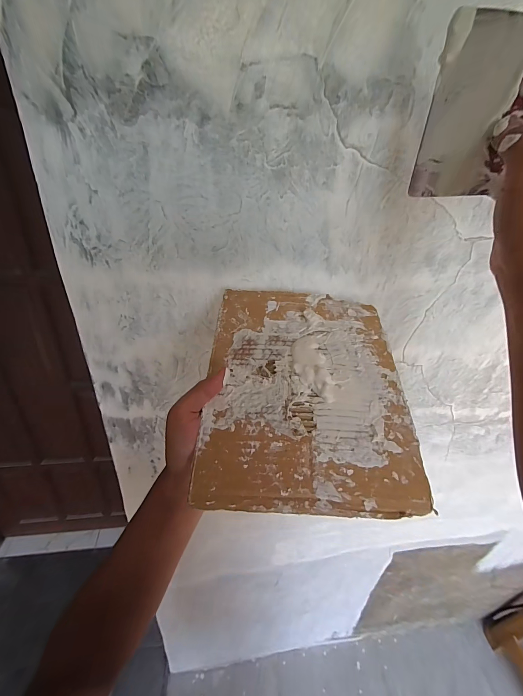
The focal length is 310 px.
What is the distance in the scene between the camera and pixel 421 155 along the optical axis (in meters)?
0.29

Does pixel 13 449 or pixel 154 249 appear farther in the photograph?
pixel 13 449

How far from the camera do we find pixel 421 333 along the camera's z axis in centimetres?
46.8

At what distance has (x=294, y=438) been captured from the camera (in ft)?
0.85

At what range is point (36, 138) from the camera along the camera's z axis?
288 millimetres

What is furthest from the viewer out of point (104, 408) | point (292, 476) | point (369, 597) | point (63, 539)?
point (63, 539)

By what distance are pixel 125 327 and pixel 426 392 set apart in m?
0.50

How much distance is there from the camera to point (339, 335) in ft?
1.11

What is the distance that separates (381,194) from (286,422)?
0.935ft

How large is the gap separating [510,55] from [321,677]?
1.66m

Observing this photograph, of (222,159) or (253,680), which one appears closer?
(222,159)

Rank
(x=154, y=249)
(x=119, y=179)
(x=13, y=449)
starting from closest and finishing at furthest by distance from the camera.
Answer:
(x=119, y=179) → (x=154, y=249) → (x=13, y=449)

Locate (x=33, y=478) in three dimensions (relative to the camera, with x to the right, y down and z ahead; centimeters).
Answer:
(-96.3, 55.1, 129.7)

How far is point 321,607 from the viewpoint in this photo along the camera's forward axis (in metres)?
1.01

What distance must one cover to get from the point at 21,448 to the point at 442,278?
60.49 inches

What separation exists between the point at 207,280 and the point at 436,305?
32.7 cm

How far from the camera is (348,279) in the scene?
16.18 inches

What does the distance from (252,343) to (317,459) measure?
0.13 m

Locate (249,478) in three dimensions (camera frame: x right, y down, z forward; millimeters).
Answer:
(-9, 104, 243)

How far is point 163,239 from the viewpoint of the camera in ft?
1.16

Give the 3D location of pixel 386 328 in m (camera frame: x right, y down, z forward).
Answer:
(0.186, -0.028, 0.457)

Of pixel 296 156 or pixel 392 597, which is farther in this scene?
pixel 392 597

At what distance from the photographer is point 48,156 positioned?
0.30m
